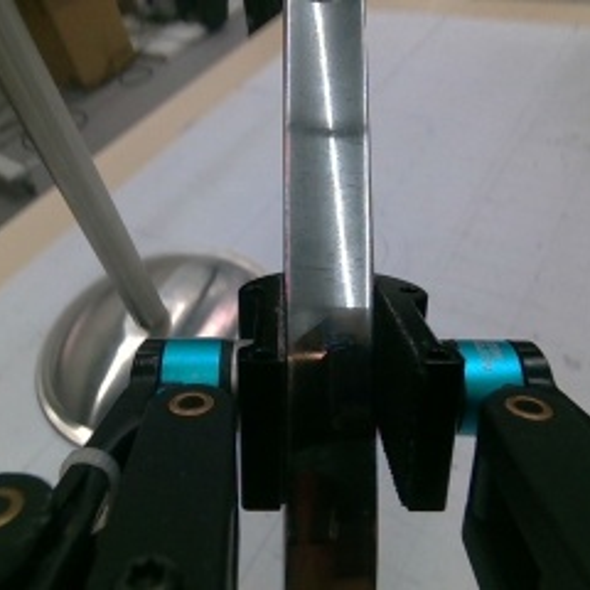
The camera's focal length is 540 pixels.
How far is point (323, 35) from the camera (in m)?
0.098
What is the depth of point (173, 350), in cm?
8.2
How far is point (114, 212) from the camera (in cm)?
24.8
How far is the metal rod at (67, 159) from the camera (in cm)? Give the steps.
True span ≈ 1.7 cm
Opposite edges: (50, 170), (87, 149)
Span in pixels = √((87 − 50)² + (170 − 149)²) = 43 px
Depth = focal length × true span ÷ span in pixels = 540 × 1.7 ÷ 43 = 21.3 cm
